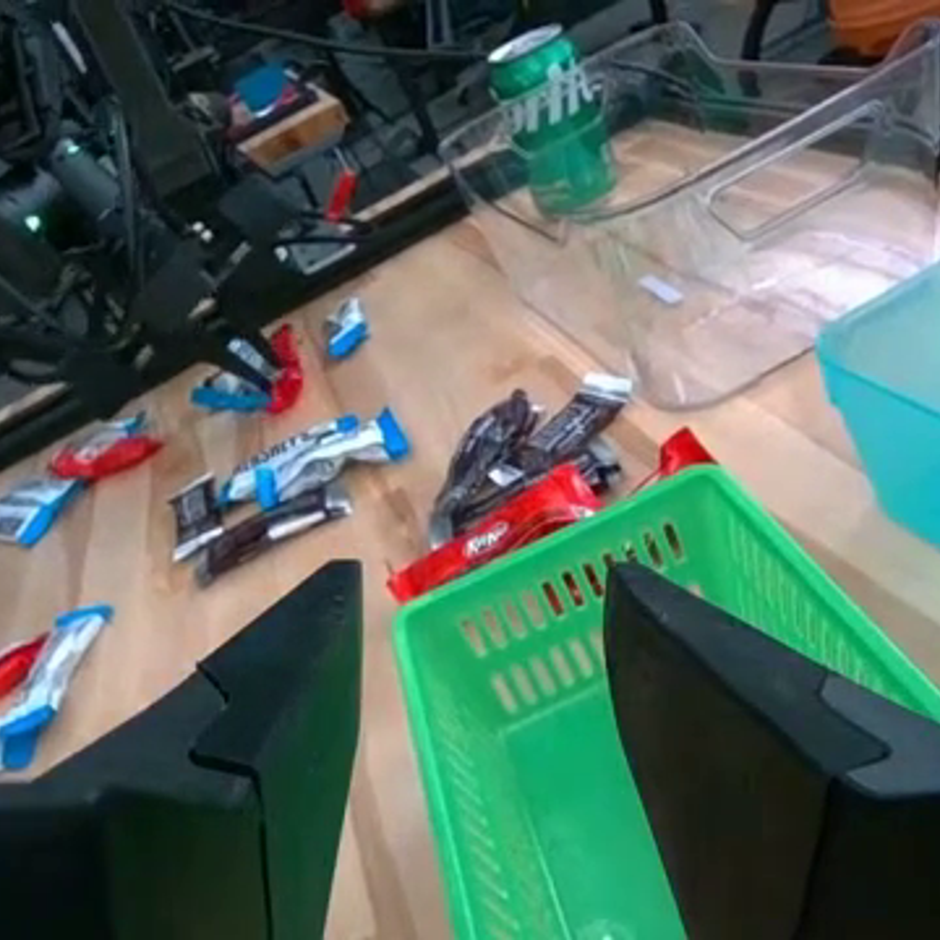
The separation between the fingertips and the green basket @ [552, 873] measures one hundred sixty-four millimetres.
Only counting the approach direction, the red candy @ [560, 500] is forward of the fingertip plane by two hundred twenty-four millimetres.
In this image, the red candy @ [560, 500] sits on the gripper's right.
